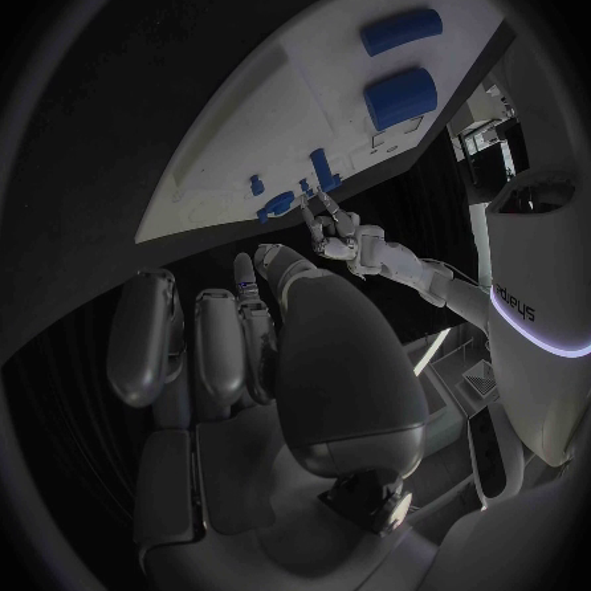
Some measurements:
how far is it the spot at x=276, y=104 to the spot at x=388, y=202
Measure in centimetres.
roughly 129.6 centimetres
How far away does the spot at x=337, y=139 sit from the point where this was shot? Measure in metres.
roughly 0.185 metres
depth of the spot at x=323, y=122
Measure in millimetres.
roughly 123 millimetres
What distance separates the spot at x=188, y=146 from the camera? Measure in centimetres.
roughly 9.4 centimetres
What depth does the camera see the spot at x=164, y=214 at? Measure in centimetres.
roughly 15.2 centimetres
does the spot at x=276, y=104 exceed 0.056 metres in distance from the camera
yes
